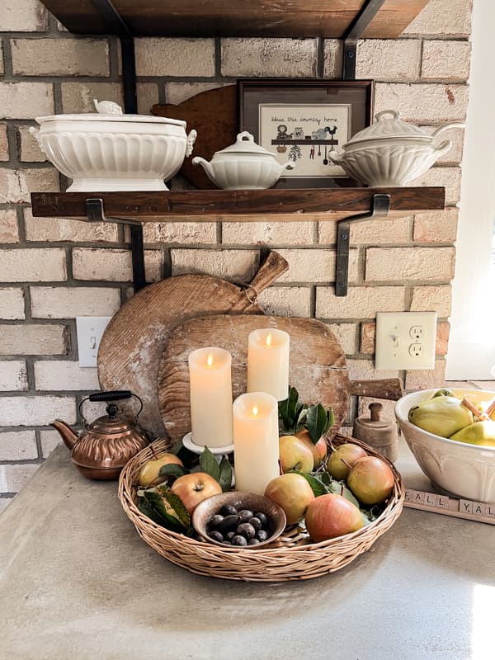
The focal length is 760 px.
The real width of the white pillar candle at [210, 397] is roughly 0.08 m.
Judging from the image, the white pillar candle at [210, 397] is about 0.19 m long.
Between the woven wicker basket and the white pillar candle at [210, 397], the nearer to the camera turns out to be the woven wicker basket.
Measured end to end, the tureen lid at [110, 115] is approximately 0.25 m.
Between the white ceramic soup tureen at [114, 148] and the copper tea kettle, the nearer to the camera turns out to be the white ceramic soup tureen.
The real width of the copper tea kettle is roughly 0.19 m.
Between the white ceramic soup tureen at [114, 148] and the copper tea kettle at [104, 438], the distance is 0.56 m.
